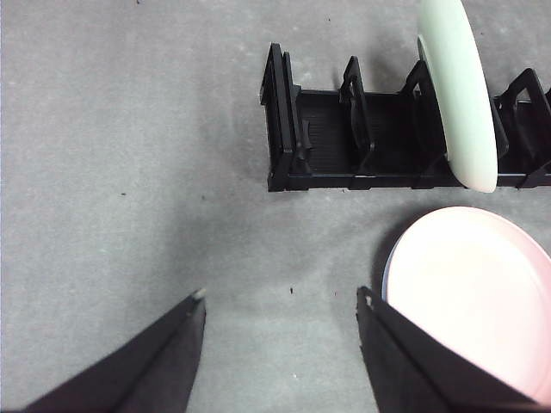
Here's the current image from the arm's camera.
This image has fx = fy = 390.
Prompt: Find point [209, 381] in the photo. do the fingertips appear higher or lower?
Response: higher

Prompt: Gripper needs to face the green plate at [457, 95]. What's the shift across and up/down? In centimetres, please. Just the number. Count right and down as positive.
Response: [+13.0, -4.7]

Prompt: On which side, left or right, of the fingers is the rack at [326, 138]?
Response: right

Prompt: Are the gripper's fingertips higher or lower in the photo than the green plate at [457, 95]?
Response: lower

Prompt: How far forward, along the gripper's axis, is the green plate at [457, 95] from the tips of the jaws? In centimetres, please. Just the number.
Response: 19.8

